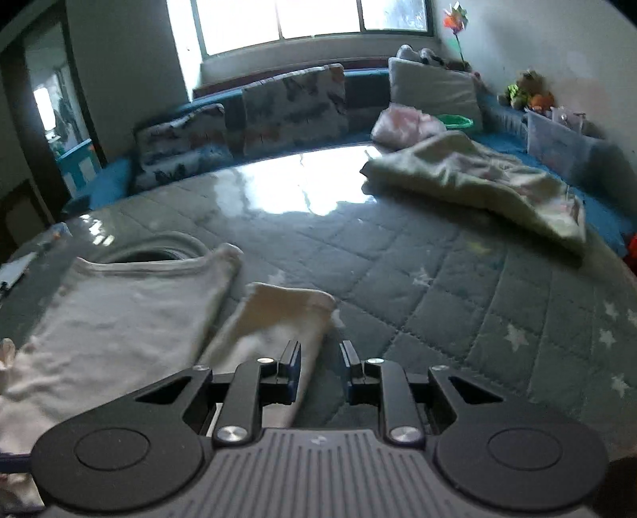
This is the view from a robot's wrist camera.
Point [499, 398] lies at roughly 6 cm from the camera.
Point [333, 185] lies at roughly 39 cm from the camera.
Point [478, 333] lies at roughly 19 cm from the camera.
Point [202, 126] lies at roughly 146 cm from the camera.
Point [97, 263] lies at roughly 34 cm from the camera.
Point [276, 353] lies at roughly 18 cm from the camera.
